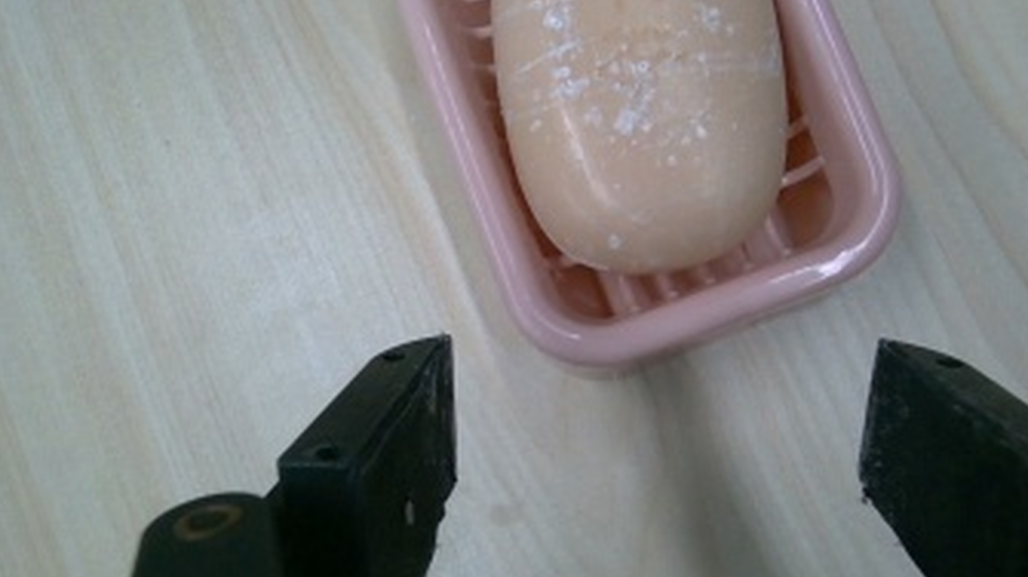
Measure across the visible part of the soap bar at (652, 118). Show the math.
Real size ≈ 5.6 cm
Opposite edges: (504, 118), (787, 118)
Apparent size = 787 - 504 = 283 px
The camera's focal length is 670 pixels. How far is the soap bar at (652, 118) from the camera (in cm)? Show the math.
Distance from the camera = focal length · real size / apparent size = 670 · 5.6 / 283 = 13.3 cm
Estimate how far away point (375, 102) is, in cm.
17.5
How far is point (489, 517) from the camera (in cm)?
16.4
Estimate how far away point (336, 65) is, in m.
0.177
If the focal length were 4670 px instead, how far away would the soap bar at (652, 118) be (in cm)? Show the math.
Distance from the camera = focal length · real size / apparent size = 4670 · 5.6 / 283 = 92.4 cm
